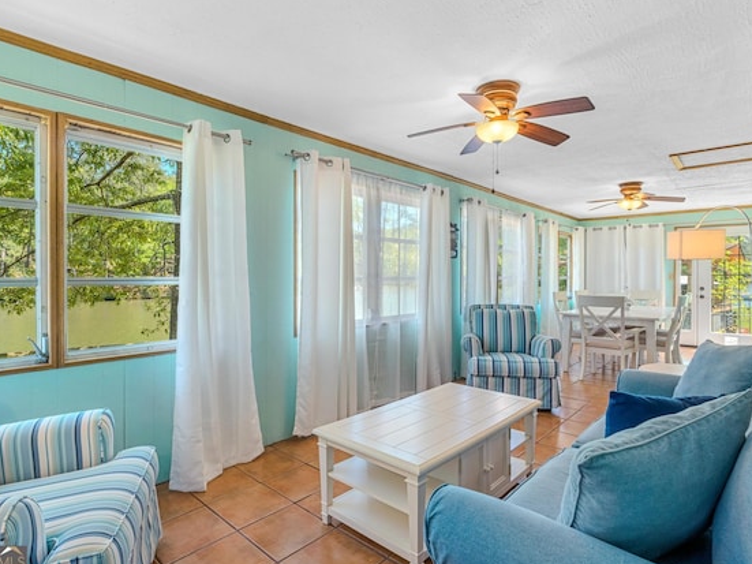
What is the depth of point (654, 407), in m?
1.402
